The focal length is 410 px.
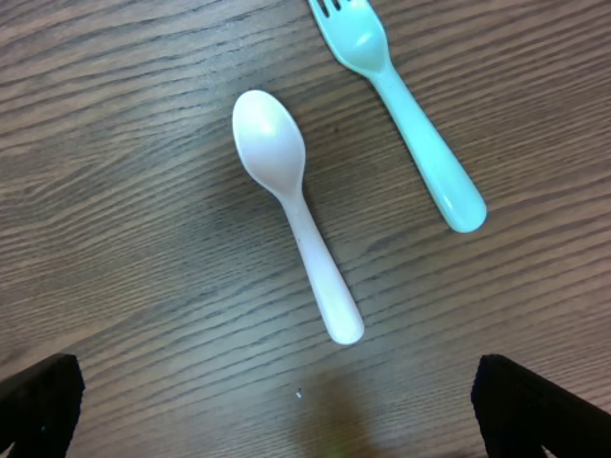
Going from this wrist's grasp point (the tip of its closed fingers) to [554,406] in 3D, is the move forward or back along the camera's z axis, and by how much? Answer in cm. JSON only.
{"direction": "back", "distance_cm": 2.2}

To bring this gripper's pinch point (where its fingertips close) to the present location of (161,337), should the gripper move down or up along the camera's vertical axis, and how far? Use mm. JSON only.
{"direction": "down", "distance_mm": 33}

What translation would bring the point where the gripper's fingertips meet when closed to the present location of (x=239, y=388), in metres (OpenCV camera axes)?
(-0.035, 0.071, 0.175)

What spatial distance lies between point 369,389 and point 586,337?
0.471 feet

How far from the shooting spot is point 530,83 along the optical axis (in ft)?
0.719

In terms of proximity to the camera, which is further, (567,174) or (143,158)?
(567,174)

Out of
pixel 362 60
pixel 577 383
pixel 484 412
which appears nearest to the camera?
pixel 484 412

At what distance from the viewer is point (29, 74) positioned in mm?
191

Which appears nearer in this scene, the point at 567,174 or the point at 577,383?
the point at 567,174

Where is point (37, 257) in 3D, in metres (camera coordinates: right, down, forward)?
(-0.154, 0.016, 0.224)

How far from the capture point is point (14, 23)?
0.182m

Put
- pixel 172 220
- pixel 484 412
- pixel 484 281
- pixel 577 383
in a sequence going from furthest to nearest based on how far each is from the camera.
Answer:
pixel 577 383 → pixel 484 281 → pixel 172 220 → pixel 484 412

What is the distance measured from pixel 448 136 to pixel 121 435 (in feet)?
0.932

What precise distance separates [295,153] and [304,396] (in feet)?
0.542

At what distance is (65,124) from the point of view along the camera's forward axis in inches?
7.90

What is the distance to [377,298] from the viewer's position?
0.839 ft

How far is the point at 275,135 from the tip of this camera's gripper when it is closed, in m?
0.133

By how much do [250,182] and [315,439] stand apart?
0.191 meters

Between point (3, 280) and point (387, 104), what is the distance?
237mm

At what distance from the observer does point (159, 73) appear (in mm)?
198

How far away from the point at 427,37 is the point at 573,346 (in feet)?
0.722

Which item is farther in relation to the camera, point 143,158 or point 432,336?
point 432,336

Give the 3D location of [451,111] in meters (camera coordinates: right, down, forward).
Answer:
(0.075, -0.061, 0.220)

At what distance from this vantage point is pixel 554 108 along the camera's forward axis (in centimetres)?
22.5

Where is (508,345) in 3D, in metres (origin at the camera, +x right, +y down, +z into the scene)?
(0.131, 0.075, 0.278)

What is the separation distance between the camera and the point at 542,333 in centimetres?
27.7

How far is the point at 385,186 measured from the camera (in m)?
0.231
